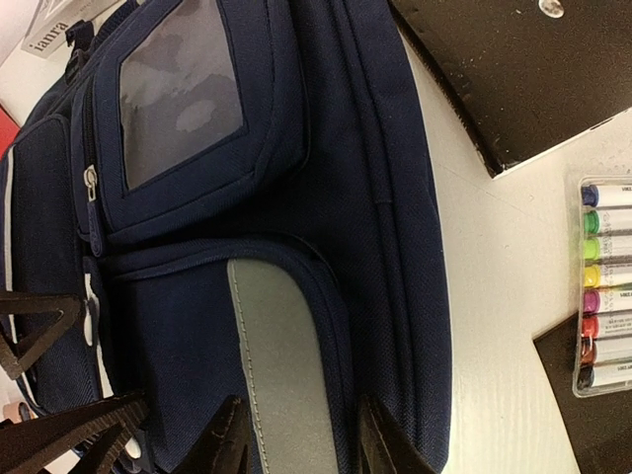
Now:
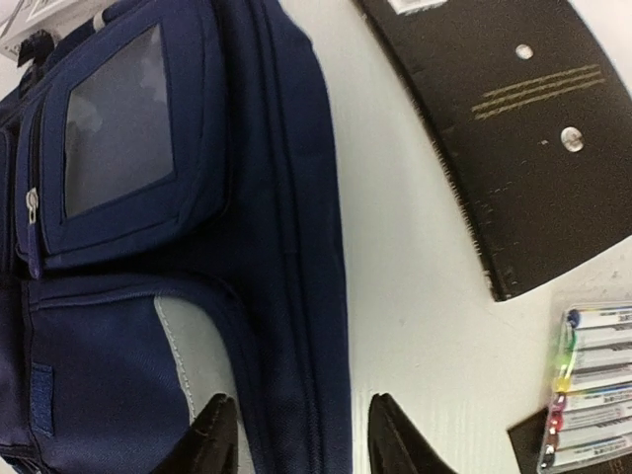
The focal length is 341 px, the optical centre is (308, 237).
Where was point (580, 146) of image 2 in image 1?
[560, 13]
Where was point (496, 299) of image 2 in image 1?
[491, 174]
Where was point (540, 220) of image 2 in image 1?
[526, 86]
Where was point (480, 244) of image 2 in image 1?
[464, 117]
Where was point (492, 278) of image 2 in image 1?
[482, 152]
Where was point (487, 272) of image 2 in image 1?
[476, 145]
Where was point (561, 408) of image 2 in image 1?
[594, 309]
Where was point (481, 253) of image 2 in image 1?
[466, 126]
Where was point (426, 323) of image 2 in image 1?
hidden
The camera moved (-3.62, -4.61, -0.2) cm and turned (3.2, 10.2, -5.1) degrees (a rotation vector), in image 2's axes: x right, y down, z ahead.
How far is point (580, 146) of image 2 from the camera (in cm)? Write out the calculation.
In image 1: (560, 13)
Lens distortion: too large to triangulate
Depth by eye ≈ 14.4 cm
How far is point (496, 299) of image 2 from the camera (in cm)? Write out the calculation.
In image 1: (491, 174)
Lens distortion: too large to triangulate
Depth by eye ≈ 15.4 cm
